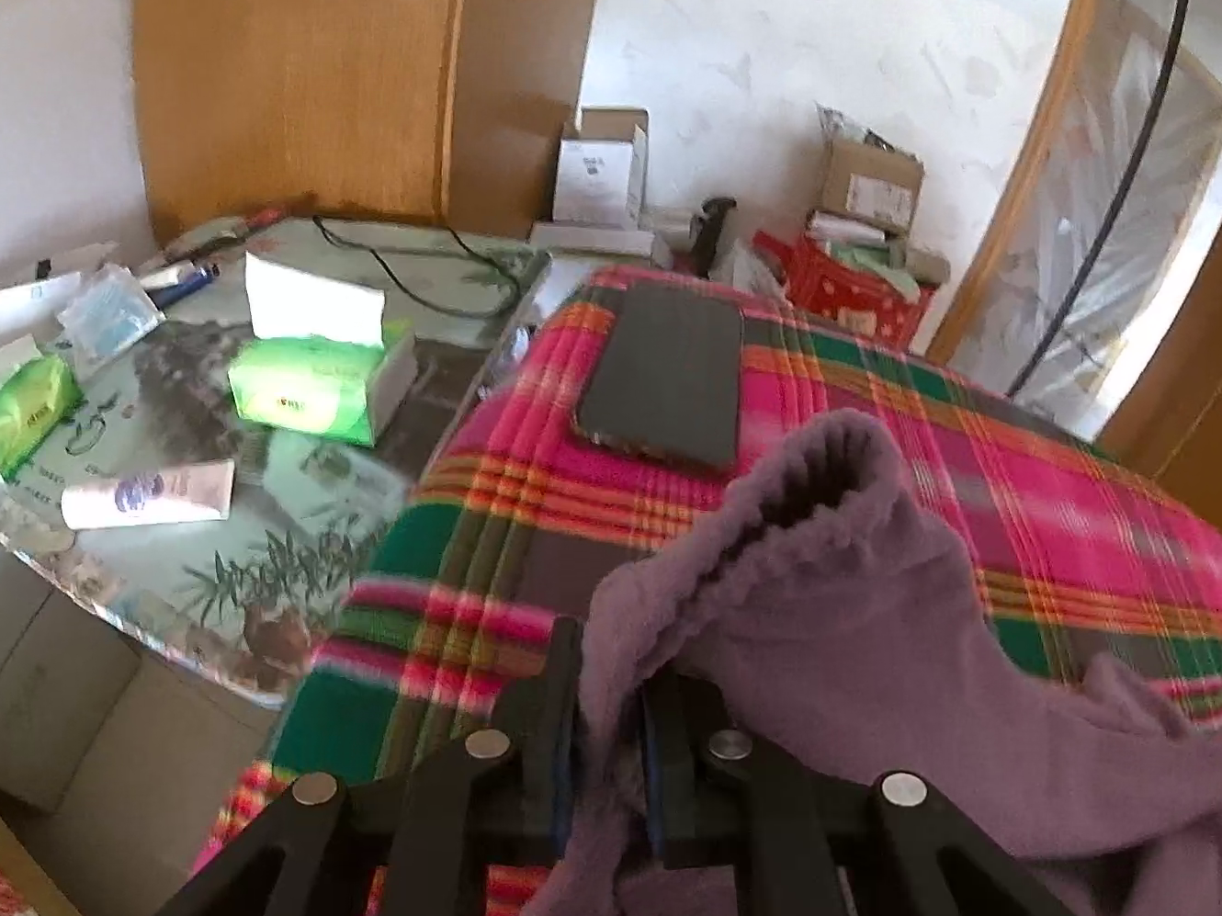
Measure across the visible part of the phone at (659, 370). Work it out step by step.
True span ≈ 7.5 cm
Endpoints: (600, 355), (741, 391)
Span in pixels = √((741 - 600)² + (391 - 355)²) = 146 px
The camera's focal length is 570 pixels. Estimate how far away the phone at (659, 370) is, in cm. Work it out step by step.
Depth = focal length · true span / span in pixels = 570 · 7.5 / 146 = 29.3 cm
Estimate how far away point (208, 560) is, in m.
0.30
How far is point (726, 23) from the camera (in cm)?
84.4
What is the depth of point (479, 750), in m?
0.08
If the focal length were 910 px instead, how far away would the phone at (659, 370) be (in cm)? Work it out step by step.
Depth = focal length · true span / span in pixels = 910 · 7.5 / 146 = 46.7 cm
